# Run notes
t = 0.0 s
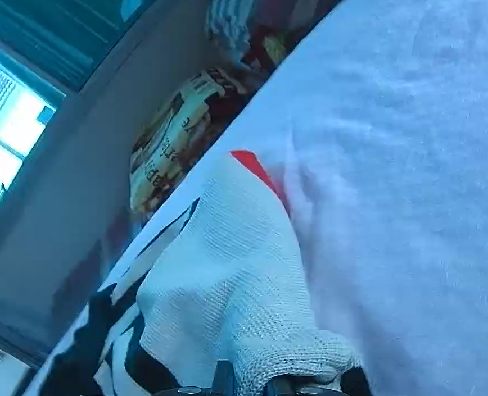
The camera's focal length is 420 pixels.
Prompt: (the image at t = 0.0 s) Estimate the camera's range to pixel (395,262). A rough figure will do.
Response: approx. 0.2 m

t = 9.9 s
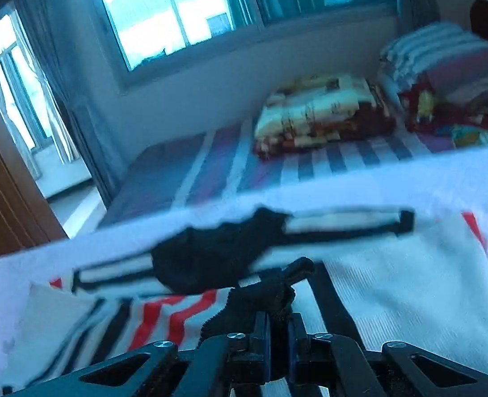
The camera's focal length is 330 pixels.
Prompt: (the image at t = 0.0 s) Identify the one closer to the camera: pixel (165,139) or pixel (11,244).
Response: pixel (165,139)

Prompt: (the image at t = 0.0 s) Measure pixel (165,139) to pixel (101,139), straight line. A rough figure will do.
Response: approx. 0.6 m

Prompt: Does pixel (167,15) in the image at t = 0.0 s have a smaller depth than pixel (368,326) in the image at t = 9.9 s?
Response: no

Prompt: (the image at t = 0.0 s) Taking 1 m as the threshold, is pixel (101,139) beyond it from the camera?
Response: yes

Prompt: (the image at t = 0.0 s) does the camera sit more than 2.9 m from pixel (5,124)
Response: no

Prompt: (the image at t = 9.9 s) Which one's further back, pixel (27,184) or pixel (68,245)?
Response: pixel (27,184)

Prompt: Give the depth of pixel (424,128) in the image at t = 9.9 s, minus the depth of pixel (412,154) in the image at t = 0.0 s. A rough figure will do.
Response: 0.8 m

